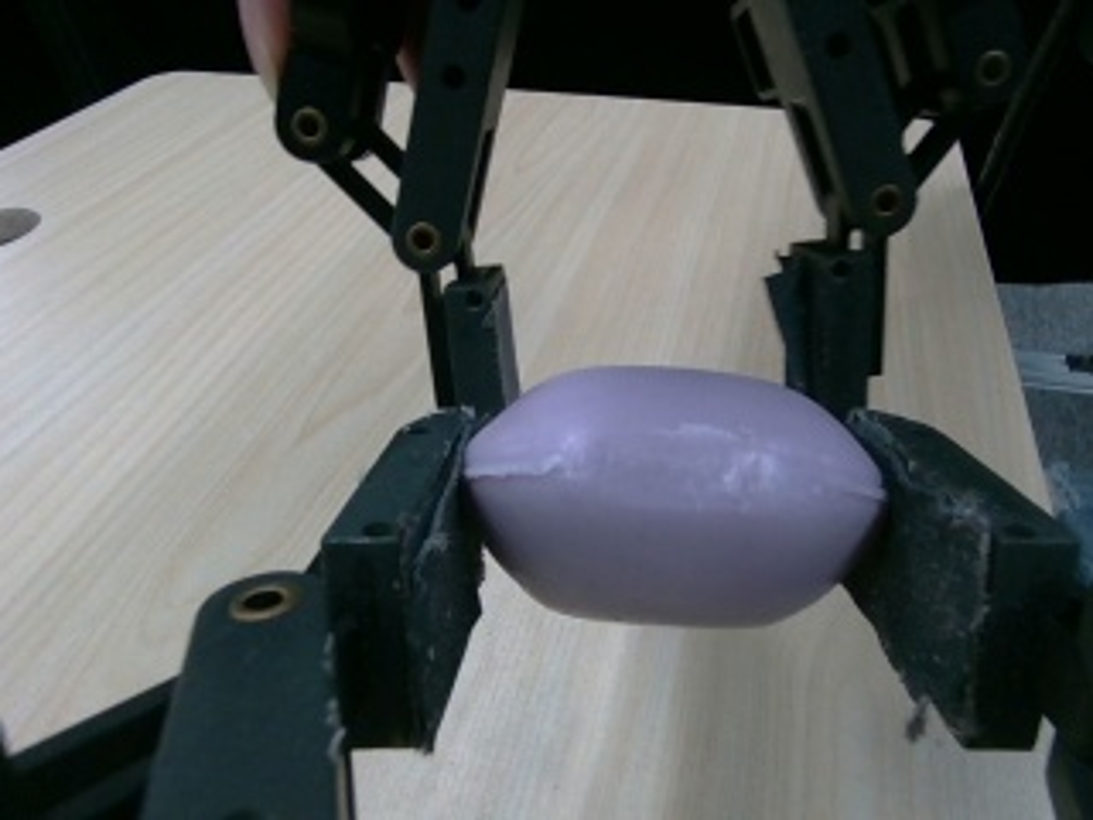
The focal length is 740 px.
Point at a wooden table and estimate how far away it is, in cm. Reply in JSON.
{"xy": [131, 394], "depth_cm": 29.9}
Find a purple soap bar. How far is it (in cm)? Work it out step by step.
Location: (671, 497)
Endpoints: (471, 485), (883, 508)
Size in pixels = sqrt((883 - 471)^2 + (508 - 485)^2) = 413 px
Actual size: about 4.7 cm
Depth = focal length * actual size / size in pixels = 740 * 4.7 / 413 = 8.4 cm
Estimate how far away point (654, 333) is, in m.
0.323
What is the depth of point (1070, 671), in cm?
6.5
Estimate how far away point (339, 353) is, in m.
0.315
